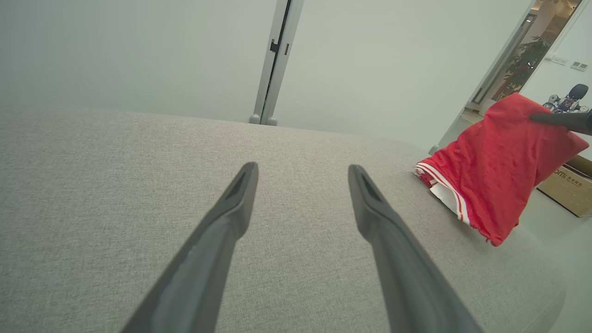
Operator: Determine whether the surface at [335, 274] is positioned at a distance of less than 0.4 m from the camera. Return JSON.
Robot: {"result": true}
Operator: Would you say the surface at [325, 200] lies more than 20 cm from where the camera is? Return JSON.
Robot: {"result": true}
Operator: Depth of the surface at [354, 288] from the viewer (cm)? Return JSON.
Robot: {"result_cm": 22.9}
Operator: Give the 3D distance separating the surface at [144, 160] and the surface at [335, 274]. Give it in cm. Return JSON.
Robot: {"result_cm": 26.8}
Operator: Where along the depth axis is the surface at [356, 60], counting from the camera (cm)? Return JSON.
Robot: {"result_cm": 83.6}
